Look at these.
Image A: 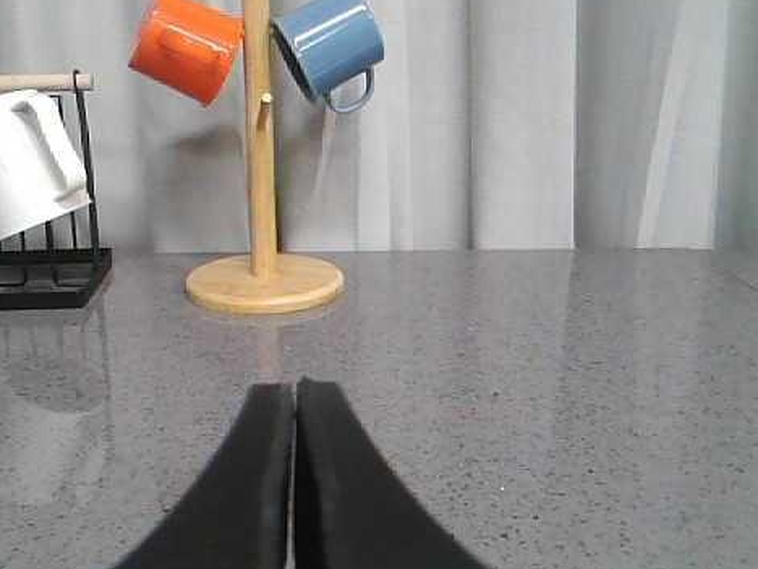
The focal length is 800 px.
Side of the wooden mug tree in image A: left.
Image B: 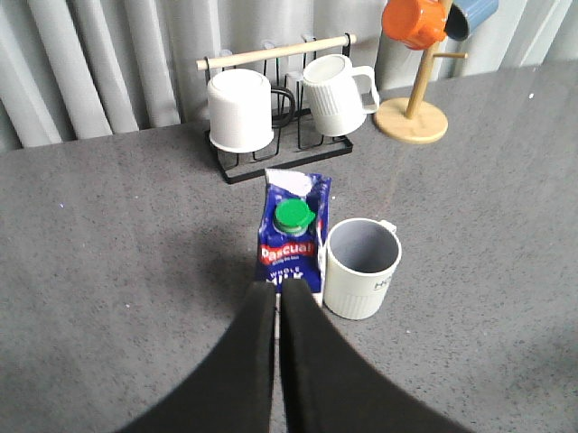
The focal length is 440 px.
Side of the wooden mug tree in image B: right.
